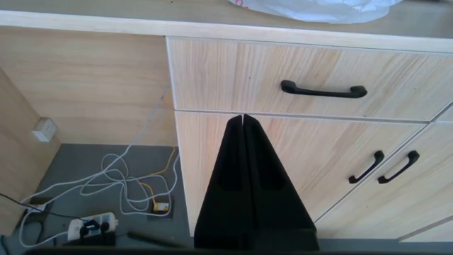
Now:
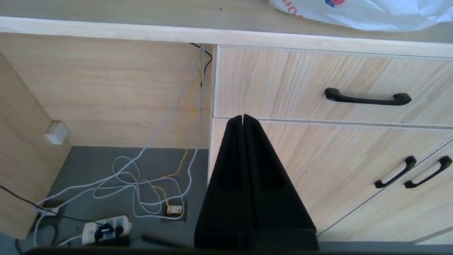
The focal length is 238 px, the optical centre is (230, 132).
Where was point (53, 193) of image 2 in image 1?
[40, 190]
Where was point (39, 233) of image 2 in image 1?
[25, 229]
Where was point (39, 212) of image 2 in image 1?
[26, 209]
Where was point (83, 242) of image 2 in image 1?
[69, 238]
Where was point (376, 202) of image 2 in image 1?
[354, 198]
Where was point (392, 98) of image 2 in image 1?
[349, 91]
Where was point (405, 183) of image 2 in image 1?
[379, 179]
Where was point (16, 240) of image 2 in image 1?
[2, 236]
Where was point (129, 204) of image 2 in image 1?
[116, 201]
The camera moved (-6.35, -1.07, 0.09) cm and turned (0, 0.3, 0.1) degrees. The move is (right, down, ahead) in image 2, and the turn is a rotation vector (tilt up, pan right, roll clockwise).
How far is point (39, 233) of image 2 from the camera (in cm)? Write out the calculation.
In image 1: (25, 229)
Lens distortion: small
Corrected for the turn = (25, 229) rotated by (0, -0.3, -0.1) degrees = (23, 230)
Shift in x = 23 - 39 = -16 px
Pixels from centre = 23 - 230 = -207 px
Depth = (focal length * move right - pixels from centre * move ahead) / shift = (238 * (-6.35) - (-207) * 0.09) / (-16) = (-1511.3 - (-18.63)) / (-16) = -1492.67 / (-16) = 93.3 cm
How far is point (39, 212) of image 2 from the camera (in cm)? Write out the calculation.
In image 1: (26, 209)
Lens distortion: small
Corrected for the turn = (26, 209) rotated by (0, -0.3, -0.1) degrees = (24, 210)
Shift in x = 24 - 39 = -15 px
Pixels from centre = 24 - 230 = -206 px
Depth = (focal length * move right - pixels from centre * move ahead) / shift = (238 * (-6.35) - (-206) * 0.09) / (-15) = (-1511.3 - (-18.54)) / (-15) = -1492.76 / (-15) = 99.5 cm
